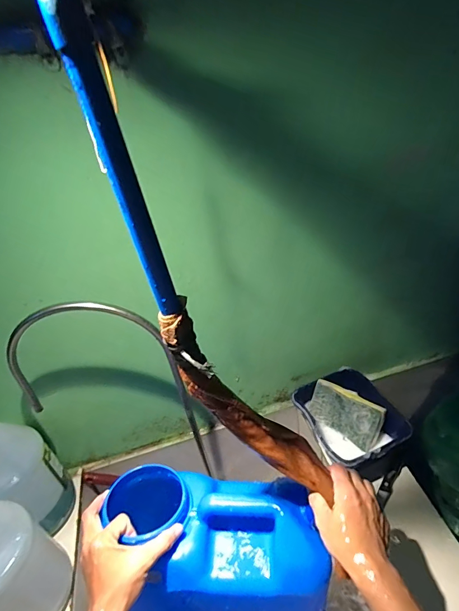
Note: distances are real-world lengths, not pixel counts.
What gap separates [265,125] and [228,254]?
0.684 feet

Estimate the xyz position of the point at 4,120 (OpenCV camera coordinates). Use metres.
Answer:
(-0.239, -0.197, 0.429)

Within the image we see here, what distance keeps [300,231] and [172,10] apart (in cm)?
36.8

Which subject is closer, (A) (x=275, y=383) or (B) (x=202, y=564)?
(B) (x=202, y=564)

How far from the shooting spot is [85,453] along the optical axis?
83.1cm

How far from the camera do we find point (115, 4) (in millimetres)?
418

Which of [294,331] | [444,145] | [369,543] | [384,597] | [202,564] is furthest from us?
[294,331]

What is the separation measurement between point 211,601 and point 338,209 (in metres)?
0.656

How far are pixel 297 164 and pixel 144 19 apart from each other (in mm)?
292

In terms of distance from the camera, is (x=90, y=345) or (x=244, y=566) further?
(x=90, y=345)

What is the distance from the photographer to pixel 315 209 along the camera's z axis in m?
0.682

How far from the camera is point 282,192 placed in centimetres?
64.5

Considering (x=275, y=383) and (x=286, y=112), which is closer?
(x=286, y=112)

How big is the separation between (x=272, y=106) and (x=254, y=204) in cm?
14.6

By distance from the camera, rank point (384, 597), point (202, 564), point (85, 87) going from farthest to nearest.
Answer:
point (202, 564), point (384, 597), point (85, 87)

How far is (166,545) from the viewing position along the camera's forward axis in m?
0.475

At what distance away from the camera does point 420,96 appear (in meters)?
0.604

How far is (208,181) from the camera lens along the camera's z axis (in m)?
0.598

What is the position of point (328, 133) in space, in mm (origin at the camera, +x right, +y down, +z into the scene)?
(164, -280, 623)

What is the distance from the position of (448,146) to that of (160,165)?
0.488 m

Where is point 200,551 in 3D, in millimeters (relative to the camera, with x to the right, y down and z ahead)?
(-39, 340, 506)

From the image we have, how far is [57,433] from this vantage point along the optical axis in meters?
0.788

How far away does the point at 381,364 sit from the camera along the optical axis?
2.886 feet
